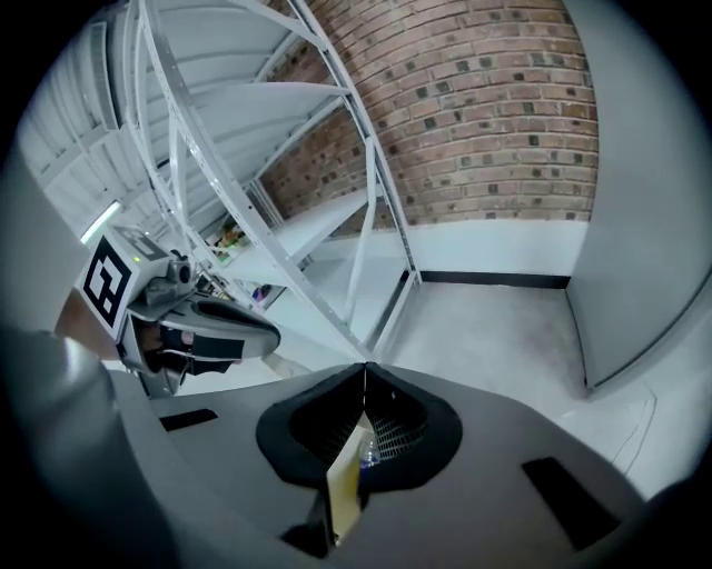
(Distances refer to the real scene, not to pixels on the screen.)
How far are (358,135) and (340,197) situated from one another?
328mm

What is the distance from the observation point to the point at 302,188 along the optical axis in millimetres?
990

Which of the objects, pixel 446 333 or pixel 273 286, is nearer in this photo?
pixel 446 333

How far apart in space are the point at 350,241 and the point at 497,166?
0.885 meters

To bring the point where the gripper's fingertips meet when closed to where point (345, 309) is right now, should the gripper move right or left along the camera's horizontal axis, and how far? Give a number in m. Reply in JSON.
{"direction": "left", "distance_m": 0.043}

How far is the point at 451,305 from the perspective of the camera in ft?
2.655

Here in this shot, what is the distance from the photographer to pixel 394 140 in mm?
576

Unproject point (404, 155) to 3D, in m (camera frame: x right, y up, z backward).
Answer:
(0.182, 0.544, -0.605)

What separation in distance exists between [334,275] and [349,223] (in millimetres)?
353

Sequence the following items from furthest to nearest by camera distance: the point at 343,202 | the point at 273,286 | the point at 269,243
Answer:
the point at 273,286
the point at 343,202
the point at 269,243

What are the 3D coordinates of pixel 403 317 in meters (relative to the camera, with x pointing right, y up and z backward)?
(0.224, -0.188, -0.882)

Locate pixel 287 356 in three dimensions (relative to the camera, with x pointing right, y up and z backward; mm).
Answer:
(-491, -490, -1011)

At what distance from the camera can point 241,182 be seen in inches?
38.19

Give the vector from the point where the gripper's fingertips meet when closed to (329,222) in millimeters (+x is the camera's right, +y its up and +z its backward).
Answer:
(-88, 231, -374)

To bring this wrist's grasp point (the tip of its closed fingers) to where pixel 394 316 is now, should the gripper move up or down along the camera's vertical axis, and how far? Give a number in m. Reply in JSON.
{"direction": "down", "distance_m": 0.104}

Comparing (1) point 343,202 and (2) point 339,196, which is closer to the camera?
(1) point 343,202

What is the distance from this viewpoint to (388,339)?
803 mm

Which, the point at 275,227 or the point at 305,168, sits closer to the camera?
the point at 305,168

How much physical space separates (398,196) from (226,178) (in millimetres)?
729

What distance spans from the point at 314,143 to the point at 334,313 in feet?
2.902

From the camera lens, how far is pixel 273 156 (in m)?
0.803

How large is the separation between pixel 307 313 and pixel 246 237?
1.016m

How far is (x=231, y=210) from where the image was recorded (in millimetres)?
245

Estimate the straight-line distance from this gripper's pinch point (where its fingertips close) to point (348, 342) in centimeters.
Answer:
40.7

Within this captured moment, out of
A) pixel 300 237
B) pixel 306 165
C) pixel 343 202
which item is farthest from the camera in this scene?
pixel 306 165

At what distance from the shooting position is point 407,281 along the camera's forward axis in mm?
900

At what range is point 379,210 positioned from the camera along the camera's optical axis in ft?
2.870
